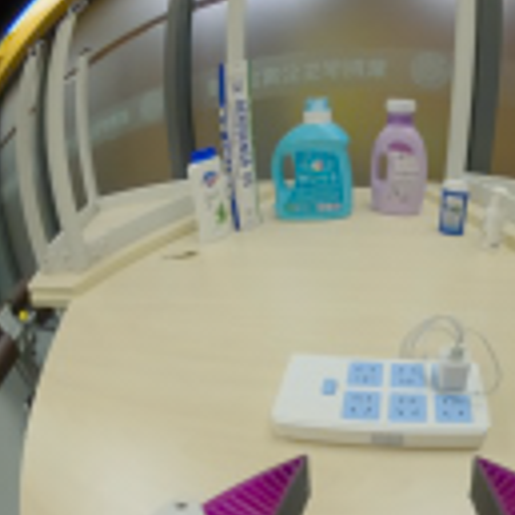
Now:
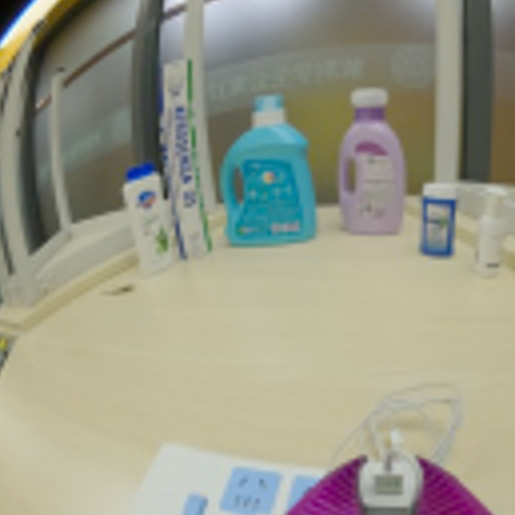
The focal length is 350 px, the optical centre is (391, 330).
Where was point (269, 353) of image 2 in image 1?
[343, 300]
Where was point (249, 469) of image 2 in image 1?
[360, 363]
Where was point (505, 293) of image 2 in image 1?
[503, 264]
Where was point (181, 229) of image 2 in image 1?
[238, 205]
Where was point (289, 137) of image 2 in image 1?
[334, 134]
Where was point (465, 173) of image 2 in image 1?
[470, 165]
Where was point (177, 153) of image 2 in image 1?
[237, 140]
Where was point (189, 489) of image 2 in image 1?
[322, 377]
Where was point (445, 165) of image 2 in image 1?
[455, 158]
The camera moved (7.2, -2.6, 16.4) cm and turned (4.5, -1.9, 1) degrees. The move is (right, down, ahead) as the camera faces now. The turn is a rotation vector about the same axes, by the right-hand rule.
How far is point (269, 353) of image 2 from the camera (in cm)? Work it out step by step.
In image 1: (343, 300)
Lens distortion: too large to triangulate
Depth ~ 34.5 cm
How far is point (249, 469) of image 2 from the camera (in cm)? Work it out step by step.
In image 1: (360, 363)
Lens distortion: too large to triangulate
Depth ~ 19.7 cm
